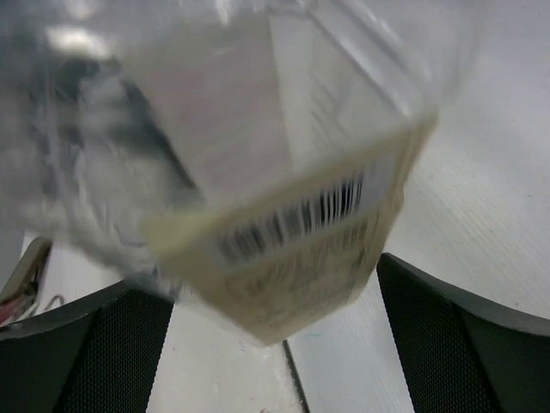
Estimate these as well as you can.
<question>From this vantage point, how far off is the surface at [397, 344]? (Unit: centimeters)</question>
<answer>12.1 centimeters</answer>
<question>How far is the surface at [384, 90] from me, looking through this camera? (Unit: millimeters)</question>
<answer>402 millimeters</answer>
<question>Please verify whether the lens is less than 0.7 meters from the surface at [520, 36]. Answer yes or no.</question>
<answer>yes</answer>
